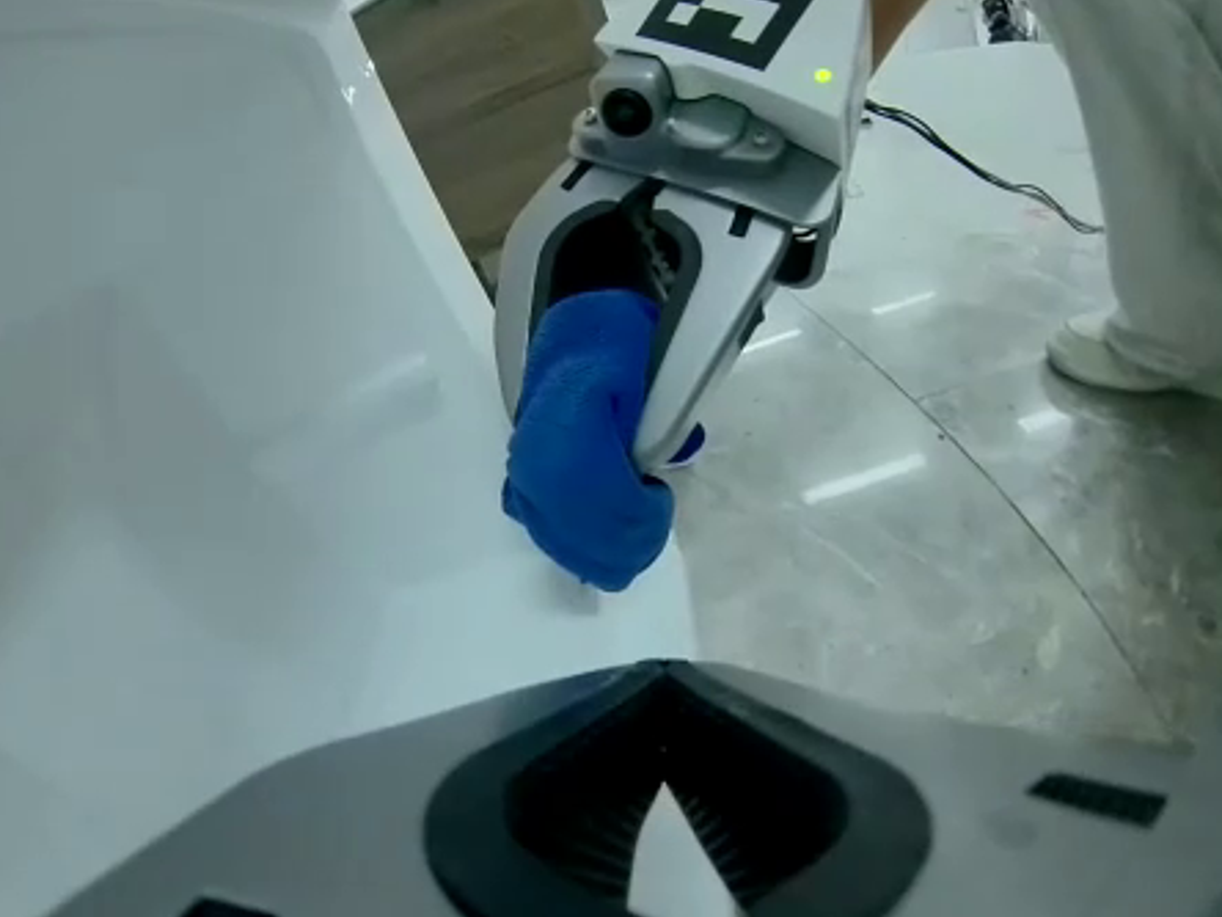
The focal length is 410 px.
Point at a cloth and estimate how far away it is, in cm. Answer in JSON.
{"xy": [573, 486], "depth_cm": 12.2}
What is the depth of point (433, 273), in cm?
15.0
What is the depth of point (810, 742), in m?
0.06
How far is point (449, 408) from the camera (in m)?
0.19
